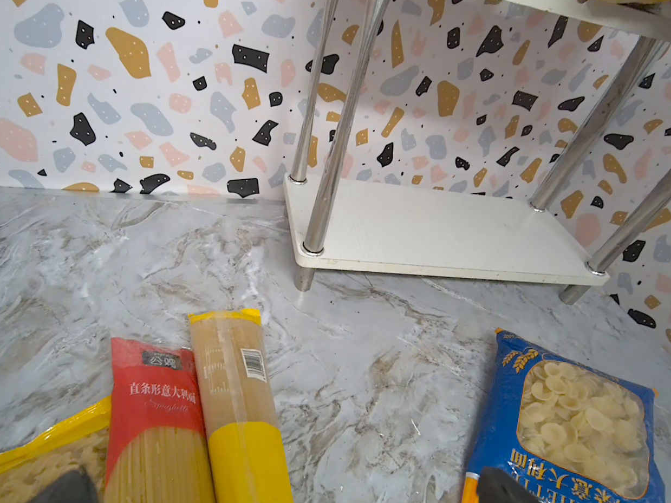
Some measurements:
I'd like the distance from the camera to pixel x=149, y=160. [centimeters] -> Approximately 57.0 centimeters.
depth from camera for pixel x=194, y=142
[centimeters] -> The depth is 57.8 centimeters.
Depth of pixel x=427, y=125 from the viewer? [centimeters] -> 70.3 centimeters.
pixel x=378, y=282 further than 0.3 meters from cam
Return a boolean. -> true
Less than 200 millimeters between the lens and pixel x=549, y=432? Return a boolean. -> false
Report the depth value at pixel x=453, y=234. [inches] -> It's about 23.2 inches away.
